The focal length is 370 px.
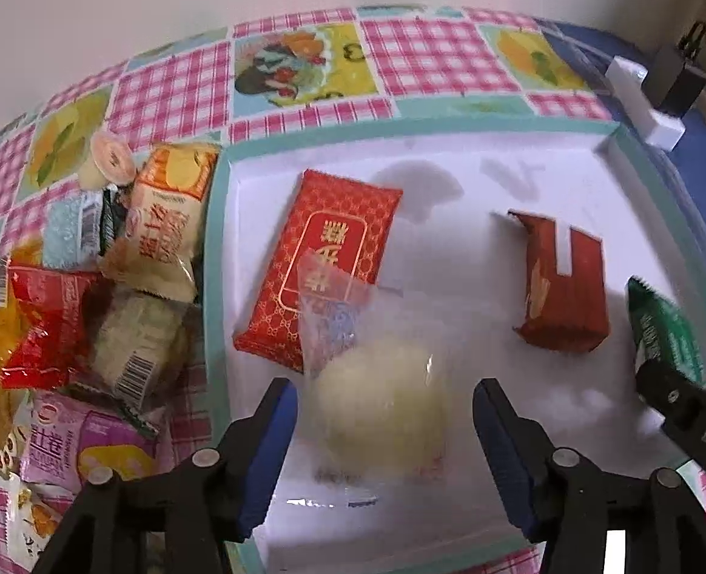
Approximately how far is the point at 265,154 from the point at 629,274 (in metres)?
0.24

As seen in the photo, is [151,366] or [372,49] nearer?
[151,366]

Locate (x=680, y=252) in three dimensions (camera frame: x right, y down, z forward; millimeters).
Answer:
(217, -24, 176)

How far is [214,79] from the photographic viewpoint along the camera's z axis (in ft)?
0.88

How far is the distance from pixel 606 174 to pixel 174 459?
32.4 centimetres

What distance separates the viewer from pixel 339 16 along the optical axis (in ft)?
0.97

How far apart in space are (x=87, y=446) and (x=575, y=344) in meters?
0.24

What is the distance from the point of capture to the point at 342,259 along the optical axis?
0.18 m

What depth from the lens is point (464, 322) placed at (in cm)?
17.8

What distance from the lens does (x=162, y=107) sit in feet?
0.85

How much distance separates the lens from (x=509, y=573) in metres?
0.13

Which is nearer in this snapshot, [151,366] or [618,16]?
[151,366]

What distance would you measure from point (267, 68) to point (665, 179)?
0.35 metres

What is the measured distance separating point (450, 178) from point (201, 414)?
0.636 ft

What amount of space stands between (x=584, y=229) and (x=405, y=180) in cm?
11.8

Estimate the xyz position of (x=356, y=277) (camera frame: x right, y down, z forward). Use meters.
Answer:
(0.002, -0.004, 0.177)

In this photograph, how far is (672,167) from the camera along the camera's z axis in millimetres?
232

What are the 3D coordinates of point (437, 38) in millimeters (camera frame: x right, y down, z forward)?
(75, -236, 290)

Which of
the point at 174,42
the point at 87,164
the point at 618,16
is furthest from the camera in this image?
the point at 618,16

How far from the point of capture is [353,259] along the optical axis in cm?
18.2

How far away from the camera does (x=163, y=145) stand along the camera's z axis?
19.8cm

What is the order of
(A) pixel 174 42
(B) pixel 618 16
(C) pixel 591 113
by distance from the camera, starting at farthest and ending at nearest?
(B) pixel 618 16 > (A) pixel 174 42 > (C) pixel 591 113

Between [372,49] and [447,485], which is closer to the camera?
[447,485]
